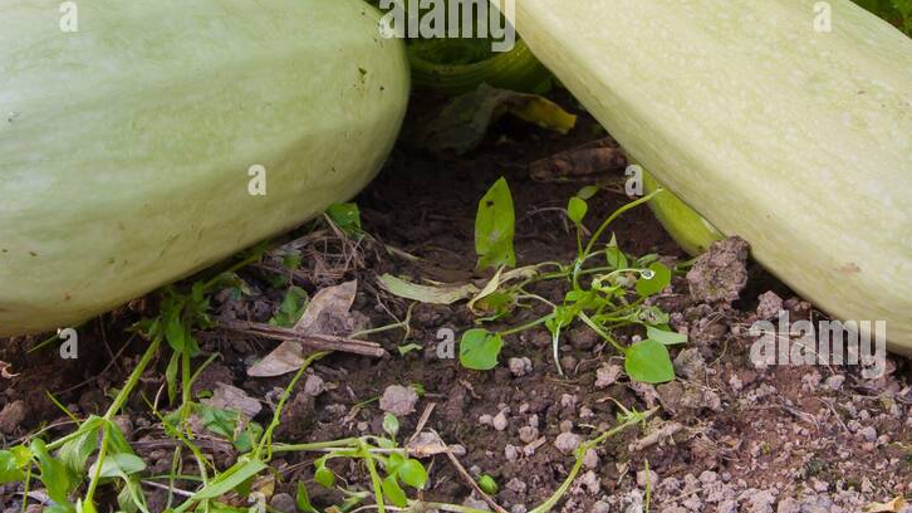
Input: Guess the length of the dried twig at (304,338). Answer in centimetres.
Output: Roughly 6.8 cm.
